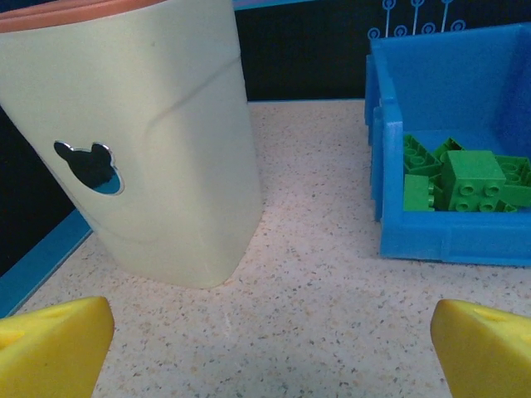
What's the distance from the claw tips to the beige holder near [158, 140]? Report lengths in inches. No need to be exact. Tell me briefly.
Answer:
Distance from the fingertips to the beige holder: 5 in.
